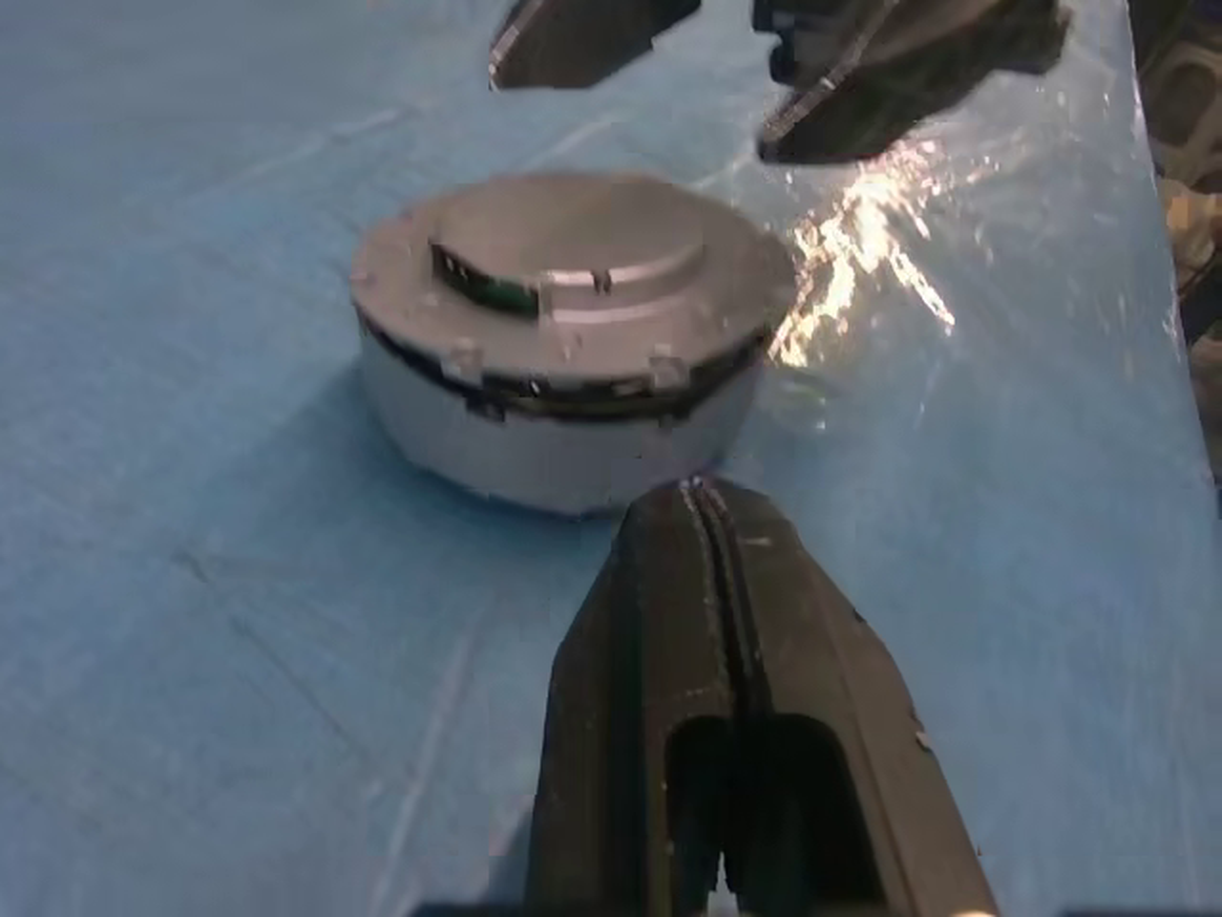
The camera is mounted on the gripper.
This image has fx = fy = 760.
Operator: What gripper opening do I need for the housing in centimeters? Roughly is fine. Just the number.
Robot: 8
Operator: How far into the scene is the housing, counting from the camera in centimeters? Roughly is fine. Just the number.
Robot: 13
